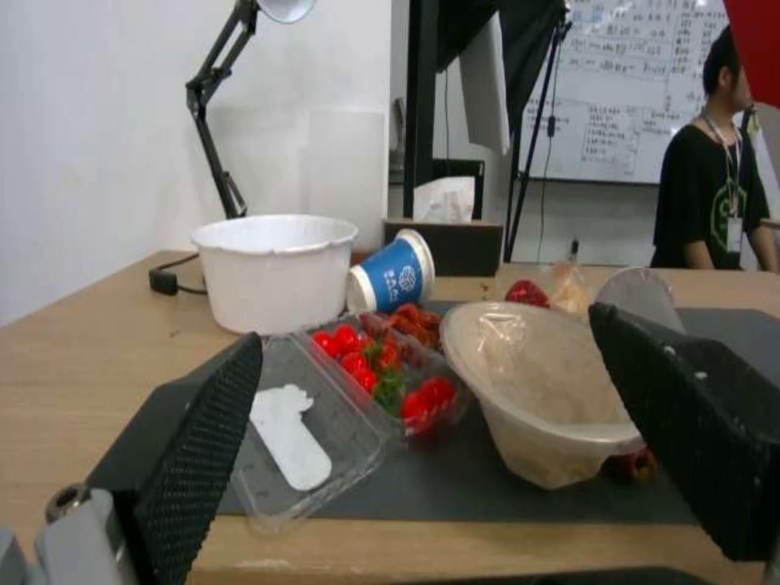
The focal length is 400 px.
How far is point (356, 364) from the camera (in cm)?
38.5
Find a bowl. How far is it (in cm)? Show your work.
Pixel: (275, 269)
Endpoints: (205, 277), (347, 272)
Apparent size = √((347 - 205)² + (277 - 272)²) = 142 px
Actual size ≈ 17.6 cm
Distance = focal length · actual size / apparent size = 400 · 17.6 / 142 = 49.6 cm
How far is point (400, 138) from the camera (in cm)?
258.6
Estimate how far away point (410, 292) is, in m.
0.558
